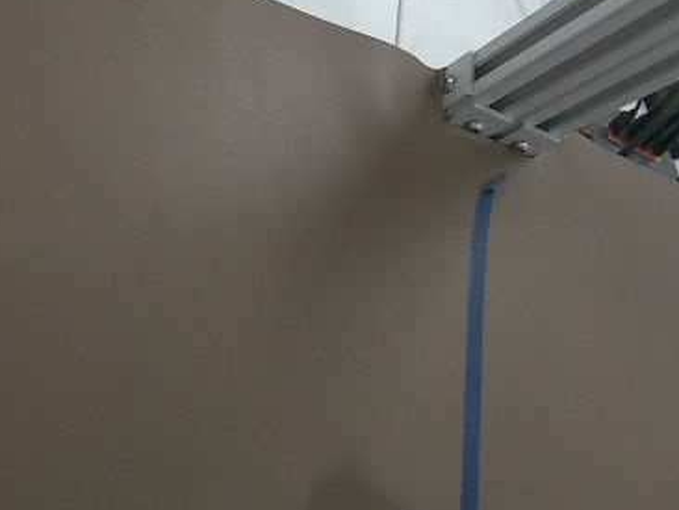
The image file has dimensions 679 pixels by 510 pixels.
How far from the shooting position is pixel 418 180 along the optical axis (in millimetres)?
432

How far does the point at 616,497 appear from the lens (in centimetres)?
45.1

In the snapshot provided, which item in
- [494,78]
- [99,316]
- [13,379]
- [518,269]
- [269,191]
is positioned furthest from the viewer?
[518,269]

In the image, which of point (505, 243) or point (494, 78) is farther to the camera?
point (505, 243)

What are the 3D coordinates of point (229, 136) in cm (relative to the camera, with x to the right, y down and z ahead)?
(-4.9, -5.3, 38.0)

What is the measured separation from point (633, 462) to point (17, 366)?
319 mm

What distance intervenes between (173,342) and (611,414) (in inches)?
9.75

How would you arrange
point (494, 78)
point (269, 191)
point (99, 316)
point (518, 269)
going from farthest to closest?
point (518, 269)
point (494, 78)
point (269, 191)
point (99, 316)

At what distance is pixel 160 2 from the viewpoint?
379 mm

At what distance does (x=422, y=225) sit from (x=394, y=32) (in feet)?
0.743

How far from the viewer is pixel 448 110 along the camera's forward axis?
0.446 metres

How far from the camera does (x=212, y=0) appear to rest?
394 millimetres

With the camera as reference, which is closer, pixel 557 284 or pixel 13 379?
pixel 13 379

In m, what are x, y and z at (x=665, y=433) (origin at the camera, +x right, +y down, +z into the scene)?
(0.178, 0.097, 0.484)

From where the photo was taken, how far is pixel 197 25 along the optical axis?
386 mm

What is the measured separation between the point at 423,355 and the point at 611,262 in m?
0.152

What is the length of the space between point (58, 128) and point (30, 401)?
4.22 inches

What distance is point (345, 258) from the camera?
0.397 m

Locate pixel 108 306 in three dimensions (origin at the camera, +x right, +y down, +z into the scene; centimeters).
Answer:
(-8.9, 2.0, 33.1)

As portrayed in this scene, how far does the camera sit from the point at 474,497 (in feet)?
1.319

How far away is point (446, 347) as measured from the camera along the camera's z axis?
0.416 metres

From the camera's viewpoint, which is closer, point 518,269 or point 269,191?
point 269,191

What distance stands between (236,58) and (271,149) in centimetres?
4.6
